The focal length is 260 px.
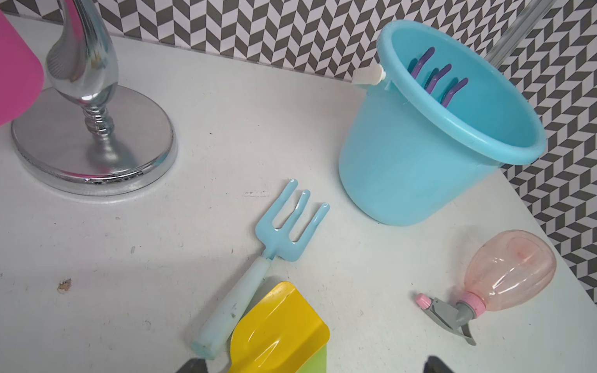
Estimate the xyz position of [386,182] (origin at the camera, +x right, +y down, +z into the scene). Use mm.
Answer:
(111, -3, 332)

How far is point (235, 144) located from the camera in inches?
15.31

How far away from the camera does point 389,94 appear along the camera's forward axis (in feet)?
0.934

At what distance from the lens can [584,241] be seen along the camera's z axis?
0.536 meters

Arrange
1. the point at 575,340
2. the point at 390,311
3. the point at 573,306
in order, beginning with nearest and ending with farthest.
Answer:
the point at 390,311 → the point at 575,340 → the point at 573,306

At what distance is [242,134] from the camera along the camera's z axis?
406mm

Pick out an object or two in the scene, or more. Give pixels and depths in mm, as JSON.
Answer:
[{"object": "yellow plastic scoop", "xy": [276, 345], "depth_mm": 244}]

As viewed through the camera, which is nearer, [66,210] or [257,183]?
[66,210]

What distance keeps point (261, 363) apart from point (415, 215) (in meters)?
0.268

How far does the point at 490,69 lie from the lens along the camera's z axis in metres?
0.381

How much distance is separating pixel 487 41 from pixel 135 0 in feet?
2.497

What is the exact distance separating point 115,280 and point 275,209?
0.596 feet

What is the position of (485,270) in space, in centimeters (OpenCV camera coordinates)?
(25.5, 10.8, 35.1)

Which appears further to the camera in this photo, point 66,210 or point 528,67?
point 528,67

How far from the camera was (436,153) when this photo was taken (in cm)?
27.8

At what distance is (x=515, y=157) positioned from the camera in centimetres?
26.0

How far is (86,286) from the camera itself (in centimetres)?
22.7

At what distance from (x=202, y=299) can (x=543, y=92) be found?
0.808m
